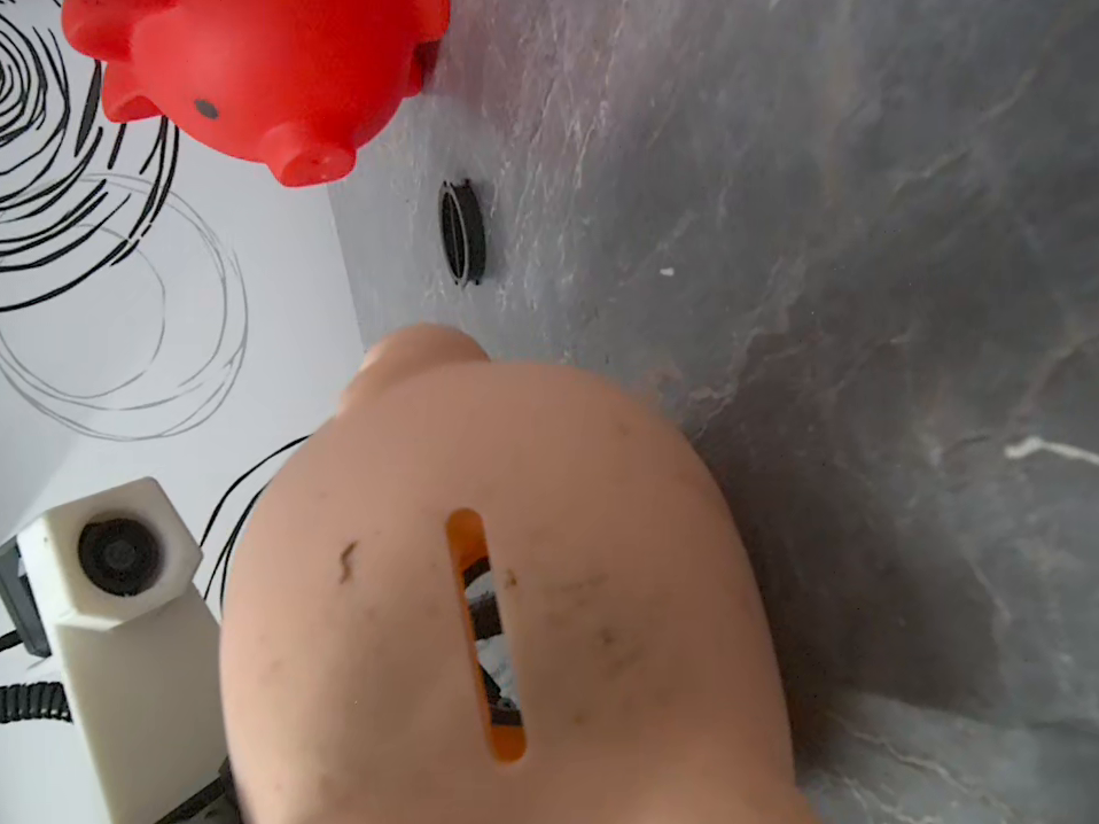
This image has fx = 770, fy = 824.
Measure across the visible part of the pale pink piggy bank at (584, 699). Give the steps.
Real size ≈ 8.1 cm
Edges: (227, 720), (779, 689)
Size in pixels = √((779 - 227)² + (720 - 689)²) = 553 px
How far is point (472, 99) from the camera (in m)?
0.254
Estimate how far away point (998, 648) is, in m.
0.104
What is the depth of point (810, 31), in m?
0.112
